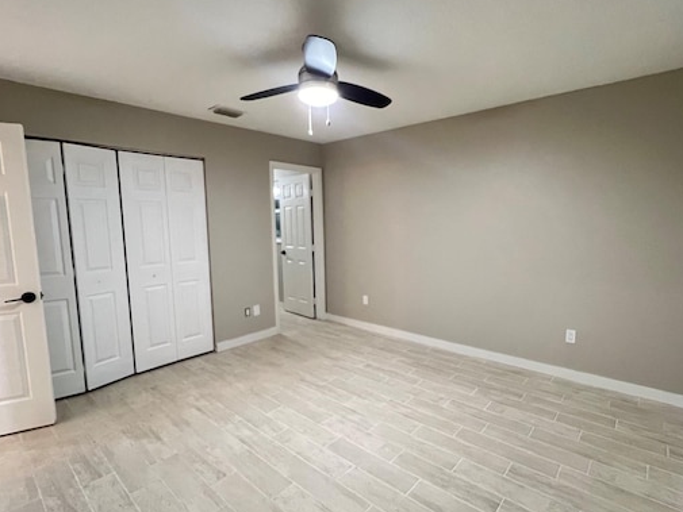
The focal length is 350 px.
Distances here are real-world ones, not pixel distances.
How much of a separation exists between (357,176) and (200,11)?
112 inches

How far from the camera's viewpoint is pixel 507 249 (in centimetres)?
328

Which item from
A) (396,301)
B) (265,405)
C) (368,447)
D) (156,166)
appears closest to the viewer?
(368,447)

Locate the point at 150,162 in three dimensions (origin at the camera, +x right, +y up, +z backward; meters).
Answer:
(-1.80, 0.88, -3.38)

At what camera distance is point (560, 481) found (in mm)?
1823

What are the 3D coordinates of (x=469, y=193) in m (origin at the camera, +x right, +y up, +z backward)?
(1.32, 0.63, -3.48)

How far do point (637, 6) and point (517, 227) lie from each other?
182 cm

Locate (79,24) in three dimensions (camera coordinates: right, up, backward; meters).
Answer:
(-1.39, 1.23, -1.93)

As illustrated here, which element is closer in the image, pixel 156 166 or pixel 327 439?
pixel 327 439

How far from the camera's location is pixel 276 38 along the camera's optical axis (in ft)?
6.70

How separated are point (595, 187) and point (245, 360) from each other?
11.9 feet

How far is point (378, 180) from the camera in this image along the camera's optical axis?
426cm

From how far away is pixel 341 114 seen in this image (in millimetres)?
3446

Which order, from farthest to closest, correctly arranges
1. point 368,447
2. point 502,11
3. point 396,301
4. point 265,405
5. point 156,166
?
1. point 396,301
2. point 156,166
3. point 265,405
4. point 368,447
5. point 502,11

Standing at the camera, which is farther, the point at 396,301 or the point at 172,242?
the point at 396,301

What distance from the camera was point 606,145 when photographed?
2690 millimetres

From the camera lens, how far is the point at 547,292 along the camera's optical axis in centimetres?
308

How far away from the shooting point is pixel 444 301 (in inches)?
149

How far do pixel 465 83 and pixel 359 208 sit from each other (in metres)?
2.12

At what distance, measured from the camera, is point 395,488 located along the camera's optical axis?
1832 millimetres

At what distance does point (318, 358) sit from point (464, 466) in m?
1.95

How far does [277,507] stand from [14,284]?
2271 millimetres

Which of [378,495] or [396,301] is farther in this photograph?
[396,301]
